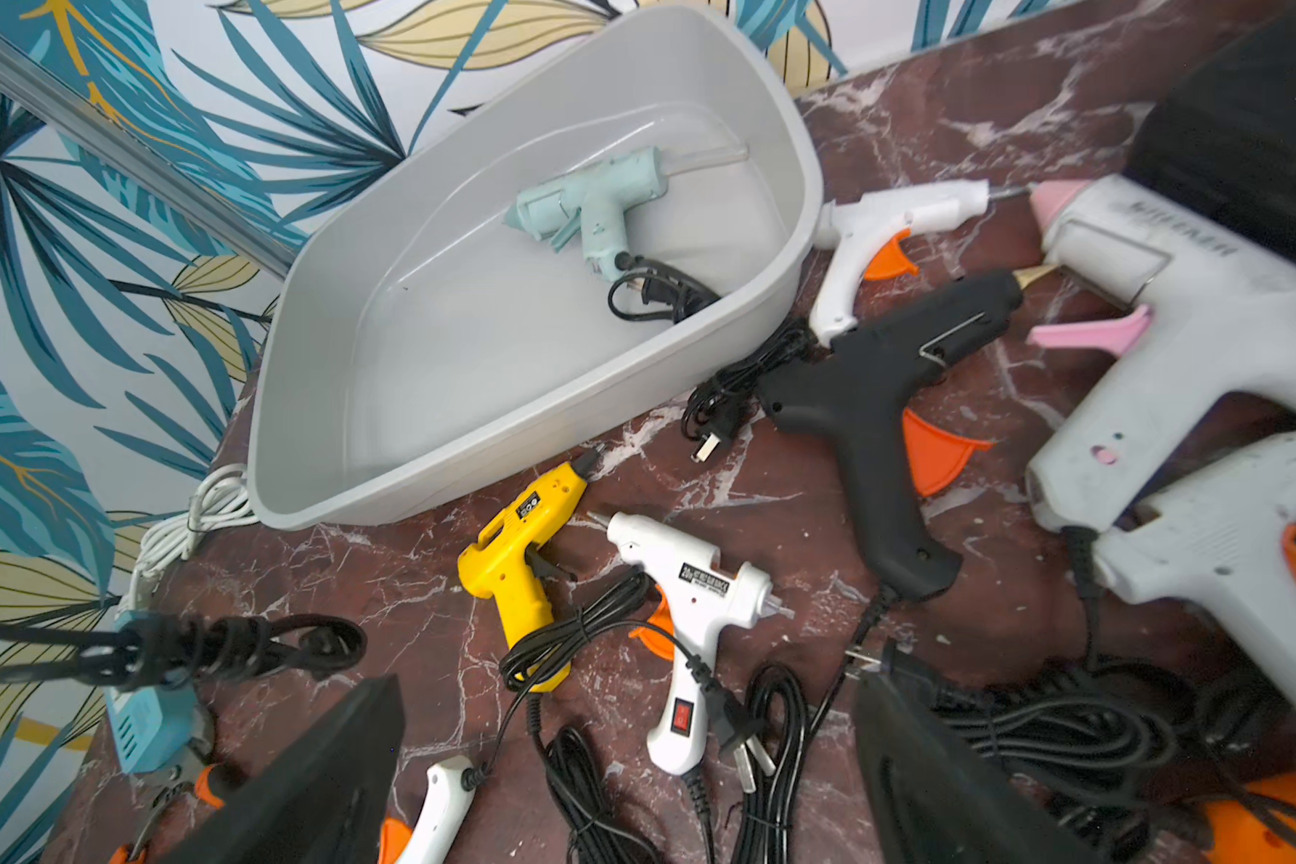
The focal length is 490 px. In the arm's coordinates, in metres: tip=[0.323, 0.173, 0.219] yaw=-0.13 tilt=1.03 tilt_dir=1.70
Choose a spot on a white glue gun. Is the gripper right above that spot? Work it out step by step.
White glue gun: pixel (1121, 221)
Where the gripper would land: (779, 714)
Gap right in the image ~ 0.205 m
Gap up in the image ~ 0.201 m
Image right, in the arm's axes = (cos(yaw), sin(yaw)) = (cos(-0.13), sin(-0.13)) = (0.992, -0.130)
Image up, in the arm's axes = (-sin(yaw), cos(yaw)) = (0.130, 0.992)
Move = gap right * image right + gap up * image up = 0.205 * (0.992, -0.130) + 0.201 * (0.130, 0.992) = (0.229, 0.173) m
Goal = tip + move = (0.323, 0.173) + (0.229, 0.173) = (0.552, 0.346) m
Distance to move = sqrt(0.229**2 + 0.173**2) = 0.287 m
Lined up (within 0.02 m)? 0.287 >= 0.02, so no
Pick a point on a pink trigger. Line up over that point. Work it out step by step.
Pink trigger: pixel (1111, 335)
Where the gripper would land: (779, 714)
Gap right in the image ~ 0.189 m
Gap up in the image ~ 0.153 m
Image right, in the arm's axes = (cos(yaw), sin(yaw)) = (cos(-0.13), sin(-0.13)) = (0.992, -0.130)
Image up, in the arm's axes = (-sin(yaw), cos(yaw)) = (0.130, 0.992)
Move = gap right * image right + gap up * image up = 0.189 * (0.992, -0.130) + 0.153 * (0.130, 0.992) = (0.207, 0.127) m
Goal = tip + move = (0.323, 0.173) + (0.207, 0.127) = (0.530, 0.300) m
Distance to move = sqrt(0.207**2 + 0.127**2) = 0.243 m
Lined up before moving (within 0.02 m)? 0.243 >= 0.02, so no
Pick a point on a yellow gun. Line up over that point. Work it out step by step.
Yellow gun: pixel (496, 563)
Where the gripper would land: (779, 714)
Gap right in the image ~ -0.172 m
Gap up in the image ~ 0.084 m
Image right, in the arm's axes = (cos(yaw), sin(yaw)) = (cos(-0.13), sin(-0.13)) = (0.992, -0.130)
Image up, in the arm's axes = (-sin(yaw), cos(yaw)) = (0.130, 0.992)
Move = gap right * image right + gap up * image up = -0.172 * (0.992, -0.130) + 0.084 * (0.130, 0.992) = (-0.160, 0.106) m
Goal = tip + move = (0.323, 0.173) + (-0.160, 0.106) = (0.163, 0.279) m
Distance to move = sqrt((-0.160)**2 + 0.106**2) = 0.192 m
Lined up before moving (within 0.02 m)? 0.192 >= 0.02, so no
